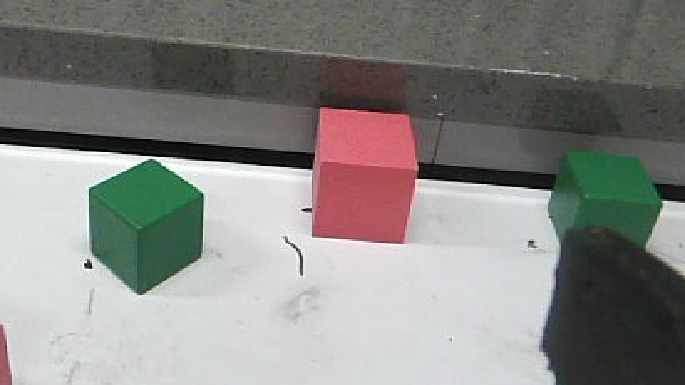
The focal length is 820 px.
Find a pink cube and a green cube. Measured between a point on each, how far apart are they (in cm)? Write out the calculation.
Pink cube: at (367, 156), depth: about 49.6 cm
Green cube: at (148, 210), depth: about 45.6 cm
Offset in the image plane: about 12.9 cm
Depth offset = 49.6 - 45.6 = 4.0 cm
Total distance = sqrt(offset in the image plane^2 + depth offset^2) = sqrt(12.9^2 + 4.0^2) = 13.5 cm
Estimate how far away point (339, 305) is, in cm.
47.2
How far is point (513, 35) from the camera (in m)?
0.574
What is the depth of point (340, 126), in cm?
52.2
